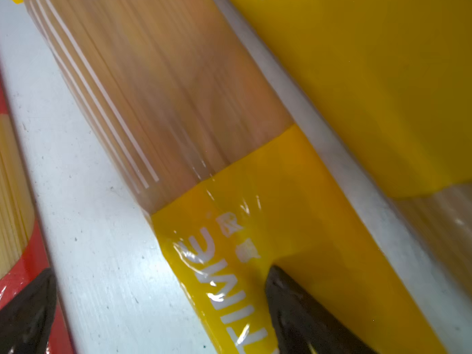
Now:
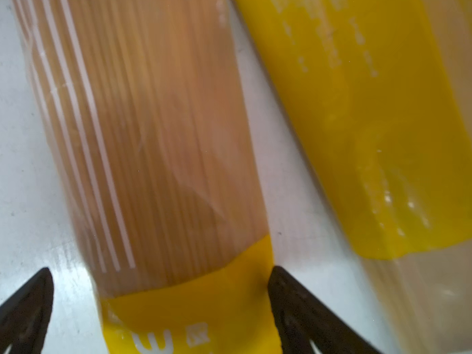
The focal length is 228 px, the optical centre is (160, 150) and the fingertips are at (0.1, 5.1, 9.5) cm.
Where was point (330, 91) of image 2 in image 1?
[295, 8]
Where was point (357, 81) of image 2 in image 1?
out of view
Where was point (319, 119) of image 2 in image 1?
[292, 44]
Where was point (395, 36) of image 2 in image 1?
out of view
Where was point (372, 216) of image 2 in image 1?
[388, 146]
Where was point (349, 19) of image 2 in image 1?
out of view
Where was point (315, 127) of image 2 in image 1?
[293, 53]
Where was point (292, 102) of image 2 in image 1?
[266, 34]
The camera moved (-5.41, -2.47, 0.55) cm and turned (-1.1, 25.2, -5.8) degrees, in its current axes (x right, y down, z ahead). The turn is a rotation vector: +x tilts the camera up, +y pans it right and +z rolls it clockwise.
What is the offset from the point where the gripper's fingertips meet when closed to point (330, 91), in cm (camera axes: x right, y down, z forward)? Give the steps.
Same point in image 1: (295, 8)
Lens distortion: small
Corrected for the turn = (295, 8) rotated by (1.1, -25.2, 5.8) degrees = (194, 31)
Parallax in x = 194 - 330 = -136 px
Pixels from centre = 194 - 160 = 34 px
Depth = (focal length × move right - pixels from centre × move ahead) / parallax = (228 × (-5.41) - 34 × 0.55) / (-136) = (-1233.48 - 18.7) / (-136) = -1252.18 / (-136) = 9.2 cm
Right of the camera ≈ 6.9 cm
Down from the camera ≈ -2.2 cm
Offset = (right, down, depth) - fingertips = (6.9, -2.2, 9.2) - (0.1, 5.1, 9.5) = (6.8, -7.3, -0.3) cm
Between the fingers? no
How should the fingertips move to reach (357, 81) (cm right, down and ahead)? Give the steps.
Same point in image 1: out of view, so can't triangulate
Depth by eye ≈ 8.8 cm
Right of the camera ≈ 7.6 cm
Down from the camera ≈ -2.5 cm
Offset = (right, down, depth) - fingertips = (7.6, -2.5, 8.8) - (0.1, 5.1, 9.5) = (7.5, -7.6, -0.7) cm
Between the fingers? no
